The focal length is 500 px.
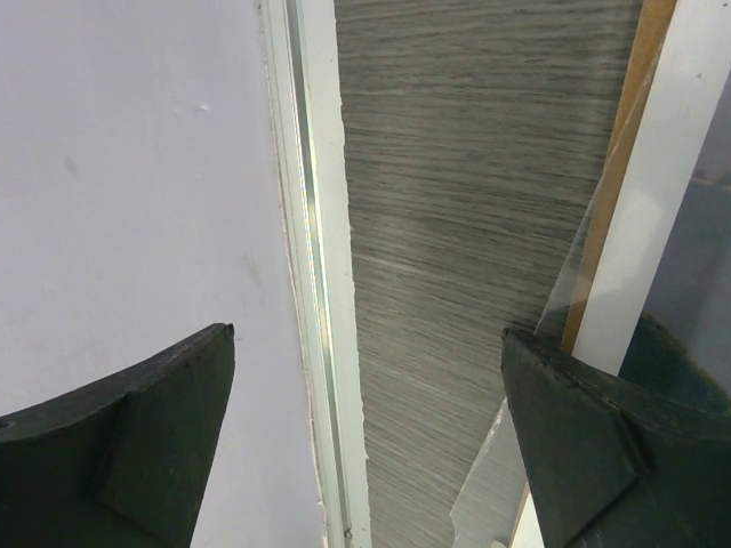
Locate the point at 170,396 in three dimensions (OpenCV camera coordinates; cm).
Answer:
(-4.1, 2.6, 10.5)

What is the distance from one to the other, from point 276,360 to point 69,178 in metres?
0.157

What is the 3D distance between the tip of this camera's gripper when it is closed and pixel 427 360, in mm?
37

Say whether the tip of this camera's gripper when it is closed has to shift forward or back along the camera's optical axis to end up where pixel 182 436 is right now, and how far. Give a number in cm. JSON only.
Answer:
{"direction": "back", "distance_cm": 3.9}

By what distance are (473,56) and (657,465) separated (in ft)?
0.329

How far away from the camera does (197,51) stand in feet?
0.677

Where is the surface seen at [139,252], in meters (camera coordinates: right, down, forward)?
(-0.098, -0.009, 0.217)

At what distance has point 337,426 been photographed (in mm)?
273

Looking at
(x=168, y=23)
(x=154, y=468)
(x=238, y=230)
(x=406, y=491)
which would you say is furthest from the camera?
(x=238, y=230)

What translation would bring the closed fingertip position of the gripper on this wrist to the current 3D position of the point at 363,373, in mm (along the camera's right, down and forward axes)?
(-2, 23, 55)

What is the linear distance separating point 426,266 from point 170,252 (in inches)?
5.08

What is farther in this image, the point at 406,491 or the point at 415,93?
the point at 406,491

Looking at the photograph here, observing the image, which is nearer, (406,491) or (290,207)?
(406,491)

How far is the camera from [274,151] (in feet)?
0.826

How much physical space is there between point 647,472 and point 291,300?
241 millimetres

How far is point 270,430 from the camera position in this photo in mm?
313

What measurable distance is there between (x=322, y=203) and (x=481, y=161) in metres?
0.074

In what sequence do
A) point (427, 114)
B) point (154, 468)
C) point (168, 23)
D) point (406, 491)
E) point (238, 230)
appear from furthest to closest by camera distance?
point (238, 230) → point (406, 491) → point (168, 23) → point (427, 114) → point (154, 468)

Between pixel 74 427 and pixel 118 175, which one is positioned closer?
pixel 74 427

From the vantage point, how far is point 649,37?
9.6cm

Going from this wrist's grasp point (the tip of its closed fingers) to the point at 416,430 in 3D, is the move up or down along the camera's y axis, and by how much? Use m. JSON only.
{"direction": "down", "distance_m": 0.044}

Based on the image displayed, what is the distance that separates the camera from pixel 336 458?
28.6 centimetres

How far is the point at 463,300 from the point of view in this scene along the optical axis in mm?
156

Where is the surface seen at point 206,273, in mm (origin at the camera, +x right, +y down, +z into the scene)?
(-79, 0, 247)

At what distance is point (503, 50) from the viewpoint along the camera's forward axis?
119mm

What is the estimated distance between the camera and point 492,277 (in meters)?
0.146

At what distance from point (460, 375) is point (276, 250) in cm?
14.4
